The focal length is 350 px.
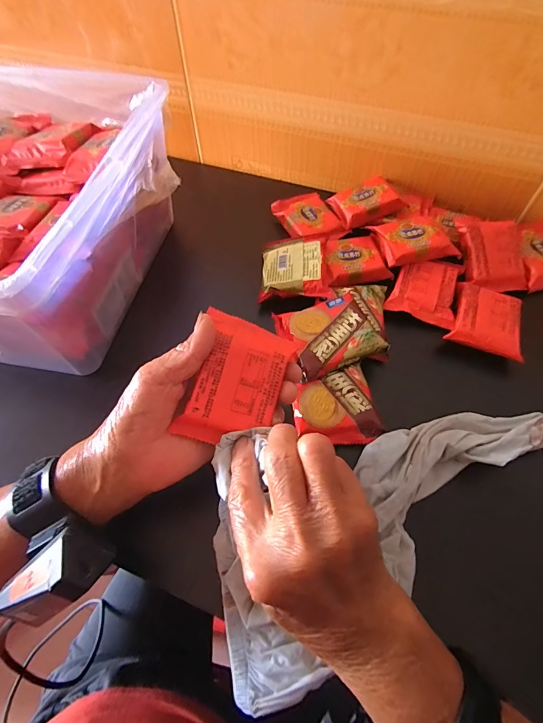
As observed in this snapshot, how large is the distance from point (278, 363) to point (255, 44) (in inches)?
15.28

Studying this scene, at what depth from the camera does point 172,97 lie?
1.557ft

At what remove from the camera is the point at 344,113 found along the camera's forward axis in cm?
41.6

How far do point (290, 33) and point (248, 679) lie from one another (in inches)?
22.44

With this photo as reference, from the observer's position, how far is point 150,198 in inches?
14.22

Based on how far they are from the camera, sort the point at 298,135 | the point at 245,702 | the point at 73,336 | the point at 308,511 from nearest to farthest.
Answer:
the point at 308,511
the point at 245,702
the point at 73,336
the point at 298,135

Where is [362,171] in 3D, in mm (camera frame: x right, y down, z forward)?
(119, -249, 463)

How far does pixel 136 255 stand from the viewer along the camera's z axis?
1.222 ft

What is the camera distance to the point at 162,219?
41.4cm

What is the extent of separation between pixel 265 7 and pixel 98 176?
0.278 meters

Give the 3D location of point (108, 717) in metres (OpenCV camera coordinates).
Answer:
(-0.142, 0.310, 0.307)

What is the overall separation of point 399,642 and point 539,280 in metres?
0.381

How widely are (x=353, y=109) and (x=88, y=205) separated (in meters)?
0.327

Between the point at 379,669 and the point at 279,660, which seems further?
the point at 279,660

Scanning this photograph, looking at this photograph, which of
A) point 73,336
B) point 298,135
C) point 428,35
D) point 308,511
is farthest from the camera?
point 298,135

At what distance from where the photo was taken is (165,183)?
0.391 metres

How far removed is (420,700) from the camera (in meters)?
0.171

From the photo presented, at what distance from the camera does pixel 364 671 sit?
177mm

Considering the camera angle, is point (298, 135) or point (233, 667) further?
point (298, 135)

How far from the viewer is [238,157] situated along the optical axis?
0.514m

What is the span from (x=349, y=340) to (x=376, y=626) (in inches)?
8.18

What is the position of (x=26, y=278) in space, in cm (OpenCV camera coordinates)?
(-14.9, -5.0, 21.5)

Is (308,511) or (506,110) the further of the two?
(506,110)
